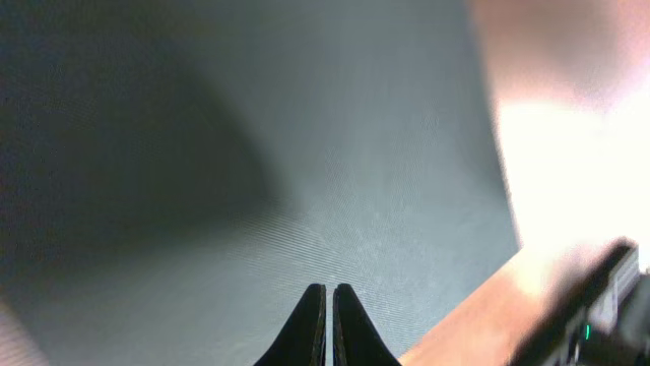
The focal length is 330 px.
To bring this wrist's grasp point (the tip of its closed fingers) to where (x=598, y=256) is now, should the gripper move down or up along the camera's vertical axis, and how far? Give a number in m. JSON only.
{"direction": "down", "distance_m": 0.076}

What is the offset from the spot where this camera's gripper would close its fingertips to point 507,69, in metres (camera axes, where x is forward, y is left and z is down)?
(0.225, -0.176, -0.145)

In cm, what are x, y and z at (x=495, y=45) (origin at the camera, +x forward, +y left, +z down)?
(30.6, -15.7, -12.9)

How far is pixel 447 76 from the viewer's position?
281mm

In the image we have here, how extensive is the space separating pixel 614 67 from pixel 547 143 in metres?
0.17

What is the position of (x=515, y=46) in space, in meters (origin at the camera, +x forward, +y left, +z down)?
(0.321, -0.184, -0.135)

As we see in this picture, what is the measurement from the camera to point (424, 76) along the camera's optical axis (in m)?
0.27

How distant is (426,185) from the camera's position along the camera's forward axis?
0.28 metres

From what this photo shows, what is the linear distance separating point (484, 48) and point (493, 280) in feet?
0.79

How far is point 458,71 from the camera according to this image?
0.29 metres

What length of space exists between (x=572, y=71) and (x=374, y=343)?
448 mm

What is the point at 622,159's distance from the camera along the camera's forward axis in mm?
479

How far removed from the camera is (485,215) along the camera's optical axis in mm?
337

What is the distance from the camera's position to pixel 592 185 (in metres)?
0.45

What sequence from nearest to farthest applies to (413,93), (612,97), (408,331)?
(413,93), (408,331), (612,97)

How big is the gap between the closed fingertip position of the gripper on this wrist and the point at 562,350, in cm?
48.1

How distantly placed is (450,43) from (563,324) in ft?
1.34

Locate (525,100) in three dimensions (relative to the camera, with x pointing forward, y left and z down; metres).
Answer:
(0.342, -0.207, -0.087)

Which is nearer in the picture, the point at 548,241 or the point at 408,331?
the point at 408,331

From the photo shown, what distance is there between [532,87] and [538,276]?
0.760 feet

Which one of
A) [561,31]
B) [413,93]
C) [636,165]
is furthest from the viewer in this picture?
[636,165]

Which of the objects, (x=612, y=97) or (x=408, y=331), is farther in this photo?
(x=612, y=97)

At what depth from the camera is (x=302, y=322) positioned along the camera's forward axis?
69 mm

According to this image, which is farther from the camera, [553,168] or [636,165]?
[636,165]

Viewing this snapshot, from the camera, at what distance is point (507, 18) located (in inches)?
12.15

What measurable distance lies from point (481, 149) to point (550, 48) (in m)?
0.15
